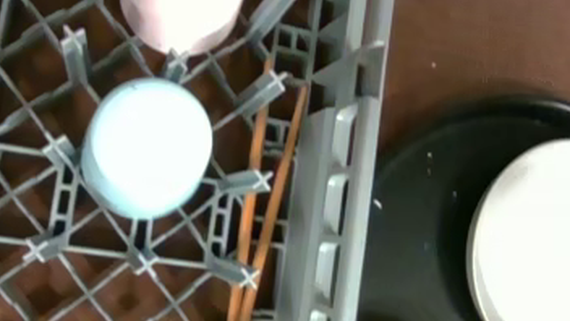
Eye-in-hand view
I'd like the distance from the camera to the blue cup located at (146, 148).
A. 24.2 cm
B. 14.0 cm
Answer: A. 24.2 cm
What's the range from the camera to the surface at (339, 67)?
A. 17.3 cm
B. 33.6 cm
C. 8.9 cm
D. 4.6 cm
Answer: B. 33.6 cm
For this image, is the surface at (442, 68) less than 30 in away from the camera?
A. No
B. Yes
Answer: B. Yes
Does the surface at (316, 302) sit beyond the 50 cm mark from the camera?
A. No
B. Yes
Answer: A. No
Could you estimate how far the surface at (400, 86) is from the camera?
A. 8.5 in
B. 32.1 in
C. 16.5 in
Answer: C. 16.5 in
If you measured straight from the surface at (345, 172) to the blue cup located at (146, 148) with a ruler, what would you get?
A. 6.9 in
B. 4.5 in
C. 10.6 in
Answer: B. 4.5 in
